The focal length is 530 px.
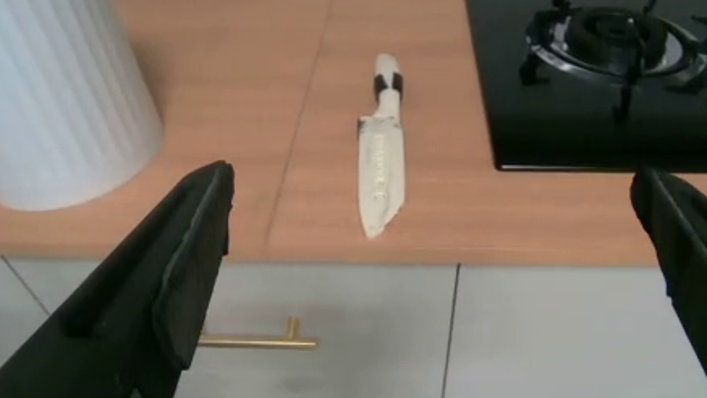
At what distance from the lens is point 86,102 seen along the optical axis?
426mm

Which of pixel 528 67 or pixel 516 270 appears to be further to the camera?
pixel 528 67

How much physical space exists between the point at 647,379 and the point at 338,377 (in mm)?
353

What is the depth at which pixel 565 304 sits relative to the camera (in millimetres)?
456

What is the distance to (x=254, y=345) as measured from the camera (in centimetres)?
51.7

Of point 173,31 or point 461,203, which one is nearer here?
point 461,203

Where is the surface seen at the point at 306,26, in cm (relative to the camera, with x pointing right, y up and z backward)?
(-6.0, 22.7, -69.9)

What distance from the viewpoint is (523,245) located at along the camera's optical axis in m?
0.40

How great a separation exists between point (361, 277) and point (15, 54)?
29.7 cm

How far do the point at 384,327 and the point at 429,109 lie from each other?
225 millimetres

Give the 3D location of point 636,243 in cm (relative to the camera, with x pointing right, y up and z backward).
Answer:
(22.3, -3.5, -39.6)

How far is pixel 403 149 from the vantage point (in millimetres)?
492

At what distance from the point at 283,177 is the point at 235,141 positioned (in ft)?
0.25

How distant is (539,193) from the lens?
1.447 ft

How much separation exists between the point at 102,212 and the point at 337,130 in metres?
0.22

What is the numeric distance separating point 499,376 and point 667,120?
1.076 ft

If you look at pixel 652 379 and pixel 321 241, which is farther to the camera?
pixel 652 379

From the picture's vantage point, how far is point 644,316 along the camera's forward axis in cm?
46.4

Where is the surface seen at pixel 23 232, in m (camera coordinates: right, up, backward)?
(-0.264, -0.027, -0.446)

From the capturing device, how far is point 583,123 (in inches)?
19.90

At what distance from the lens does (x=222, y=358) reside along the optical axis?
580 mm
